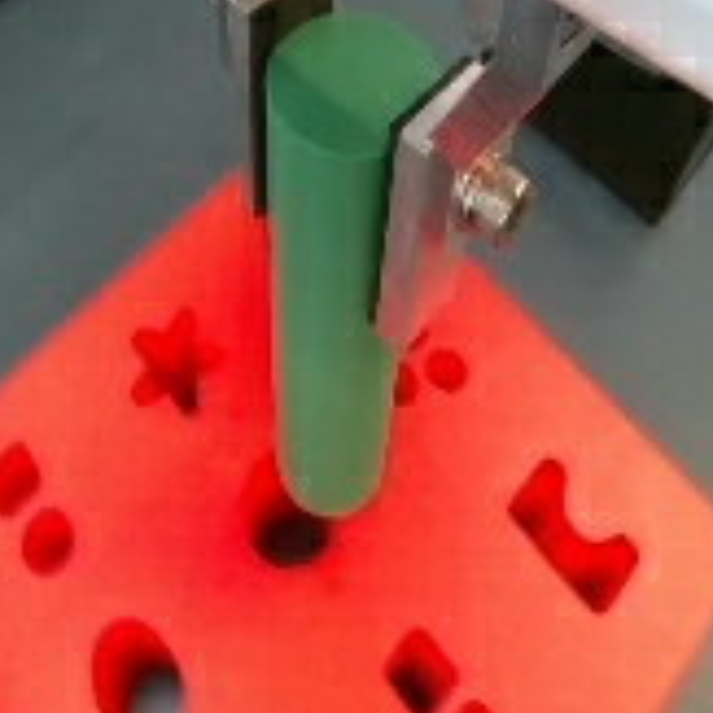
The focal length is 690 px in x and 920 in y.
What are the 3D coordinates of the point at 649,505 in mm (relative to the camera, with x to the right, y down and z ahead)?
(105, 40, 255)

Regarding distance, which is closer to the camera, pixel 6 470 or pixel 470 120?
pixel 470 120

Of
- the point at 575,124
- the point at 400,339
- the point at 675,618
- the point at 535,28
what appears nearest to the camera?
the point at 535,28

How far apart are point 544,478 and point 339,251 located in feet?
0.525

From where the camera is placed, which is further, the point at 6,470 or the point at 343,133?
the point at 6,470

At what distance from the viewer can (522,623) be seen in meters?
0.234

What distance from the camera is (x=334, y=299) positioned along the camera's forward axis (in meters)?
0.139

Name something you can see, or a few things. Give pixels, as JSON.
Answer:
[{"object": "red board", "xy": [299, 557]}]

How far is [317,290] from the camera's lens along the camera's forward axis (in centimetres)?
13.9

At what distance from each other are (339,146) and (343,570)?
14.5 centimetres

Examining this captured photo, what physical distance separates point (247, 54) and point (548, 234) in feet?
0.877

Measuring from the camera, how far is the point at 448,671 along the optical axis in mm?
230

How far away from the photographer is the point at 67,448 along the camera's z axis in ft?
0.814

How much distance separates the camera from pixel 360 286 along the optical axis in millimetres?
138

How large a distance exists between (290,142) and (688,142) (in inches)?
10.86

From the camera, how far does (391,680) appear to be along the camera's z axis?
244 millimetres

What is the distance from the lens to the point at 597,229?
369 millimetres

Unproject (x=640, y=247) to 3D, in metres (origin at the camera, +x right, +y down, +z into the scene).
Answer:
(0.146, -0.042, 0.366)
